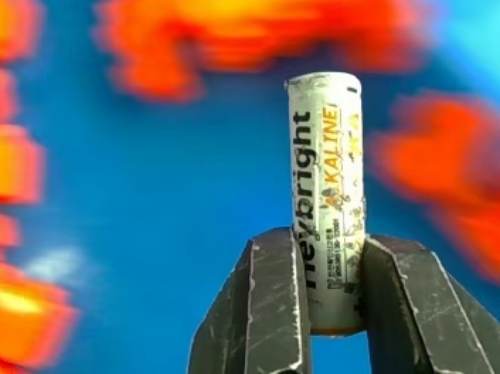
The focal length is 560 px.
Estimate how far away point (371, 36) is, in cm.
17.5
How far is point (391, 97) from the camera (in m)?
0.175
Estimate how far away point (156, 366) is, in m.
0.174
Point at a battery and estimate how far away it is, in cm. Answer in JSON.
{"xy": [326, 99], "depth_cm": 9.9}
